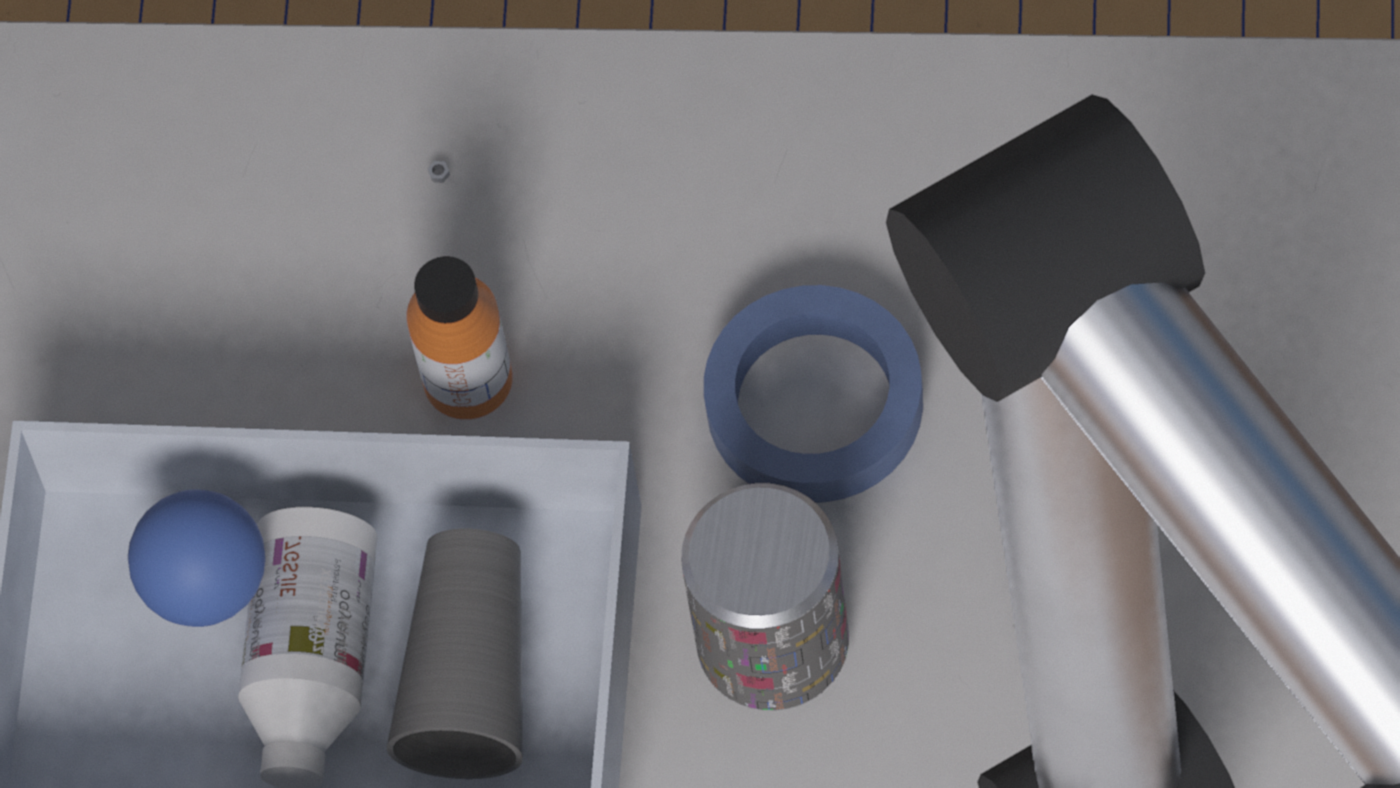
I want to know how far the nut at (438, 166) is from the camera. I need it in meters. No need to be exact.
approx. 3.2 metres

What's the z-distance of the can at (766, 596) from the camera? I need it in meters. No need to be exact.
approx. 2.9 metres

How far does the camera sit from the cup at (463, 661)? I need it in meters. No need to be exact.
approx. 3.0 metres

Checking: how far is the surface at (7, 777) from my camera right now? I need it in meters. No need to be exact.
approx. 3.0 metres

the depth at the surface at (82, 693)? I need it in meters. No need to be exact.
approx. 3.1 metres

